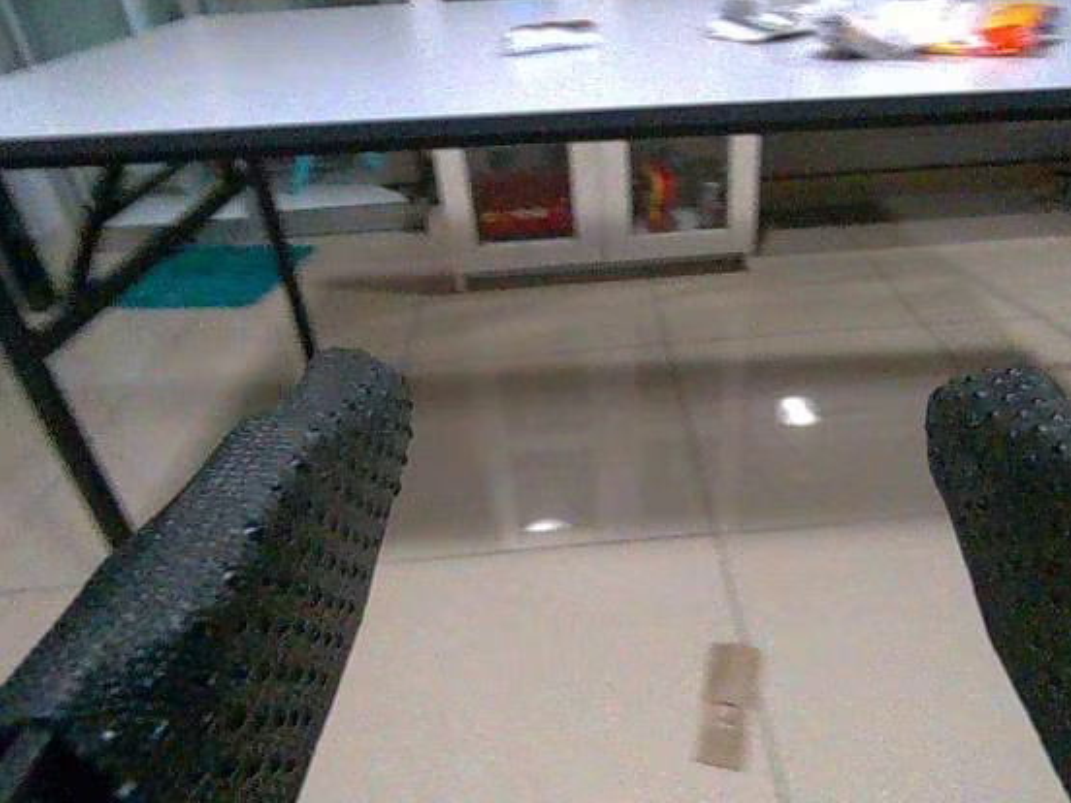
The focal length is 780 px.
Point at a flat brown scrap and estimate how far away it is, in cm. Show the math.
Location: (720, 701)
Edges: (703, 702), (755, 708)
Size in pixels = sqrt((755 - 703)**2 + (708 - 702)**2) = 52 px
Real size ~ 6.3 cm
Depth = focal length * real size / size in pixels = 780 * 6.3 / 52 = 94.5 cm
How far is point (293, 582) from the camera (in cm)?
6.9
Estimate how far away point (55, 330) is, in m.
0.86
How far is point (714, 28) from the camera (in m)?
0.84
